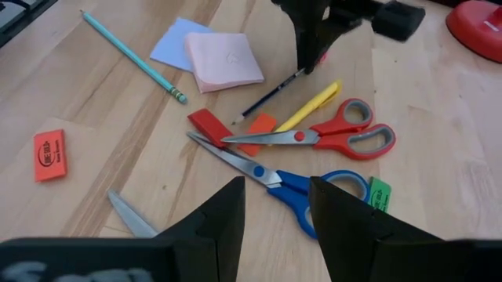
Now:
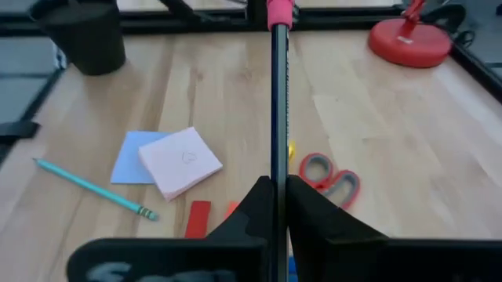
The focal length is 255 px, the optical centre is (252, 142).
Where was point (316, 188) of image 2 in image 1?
[349, 130]
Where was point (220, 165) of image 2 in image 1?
[262, 78]
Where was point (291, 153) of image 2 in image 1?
[335, 91]
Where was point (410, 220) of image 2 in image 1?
[432, 191]
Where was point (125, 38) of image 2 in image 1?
out of view
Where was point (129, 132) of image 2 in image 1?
[179, 18]
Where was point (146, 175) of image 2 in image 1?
[187, 61]
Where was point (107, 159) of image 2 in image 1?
[151, 35]
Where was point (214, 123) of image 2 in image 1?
[265, 39]
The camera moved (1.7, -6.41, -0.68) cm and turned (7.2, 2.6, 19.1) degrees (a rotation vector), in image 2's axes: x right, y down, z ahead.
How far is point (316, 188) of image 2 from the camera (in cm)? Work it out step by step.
Same point in image 1: (349, 130)
Lens distortion: small
Corrected for the turn = (349, 130) rotated by (-7.2, -2.6, -19.1) degrees = (332, 133)
Parallax in y = 133 - 188 = -55 px
Pixels from centre = 133 - 142 = -9 px
Depth = (focal length * move down - pixels from centre * move ahead) / parallax = (255 * (-6.41) - (-9) * (-0.68)) / (-55) = (-1634.55 - 6.12) / (-55) = -1640.67 / (-55) = 29.8 cm
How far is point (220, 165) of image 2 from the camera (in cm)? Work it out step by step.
Same point in image 1: (262, 78)
Lens distortion: small
Corrected for the turn = (262, 78) rotated by (-7.2, -2.6, -19.1) degrees = (235, 113)
Parallax in y = 113 - 165 = -52 px
Pixels from centre = 113 - 142 = -29 px
Depth = (focal length * move down - pixels from centre * move ahead) / parallax = (255 * (-6.41) - (-29) * (-0.68)) / (-52) = (-1634.55 - 19.72) / (-52) = -1654.27 / (-52) = 31.8 cm
